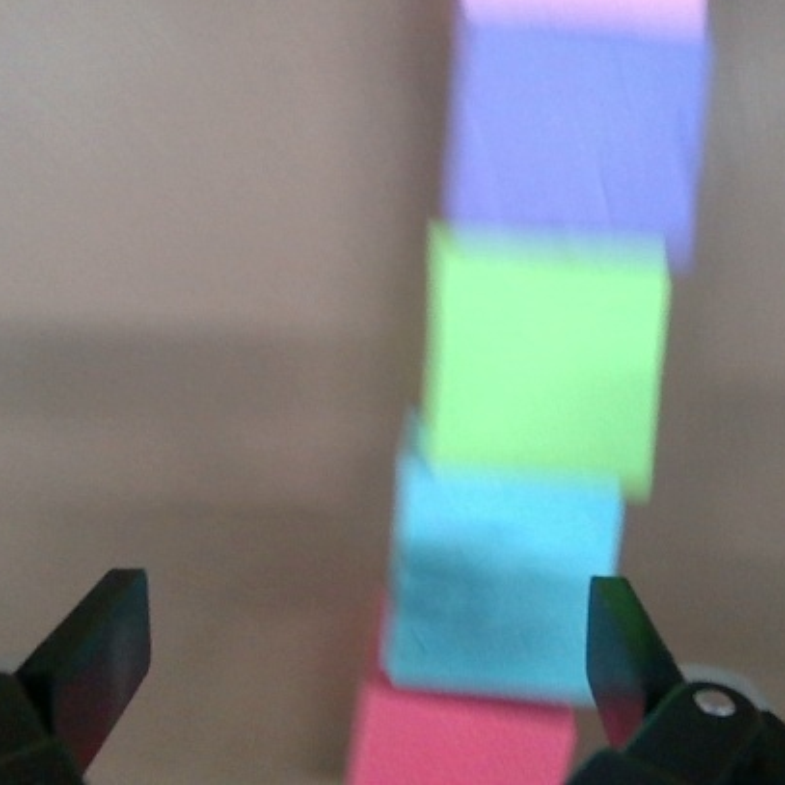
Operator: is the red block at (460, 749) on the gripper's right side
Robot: Yes.
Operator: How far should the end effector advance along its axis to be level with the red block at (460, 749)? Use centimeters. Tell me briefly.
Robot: The approach-axis offset between the TCP and the red block at (460, 749) is 3.8cm.
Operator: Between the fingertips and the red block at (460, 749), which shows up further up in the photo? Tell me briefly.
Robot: In the photo, the fingertips appear further up.
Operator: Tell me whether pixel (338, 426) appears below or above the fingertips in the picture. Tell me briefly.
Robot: In the picture, pixel (338, 426) is above the fingertips.
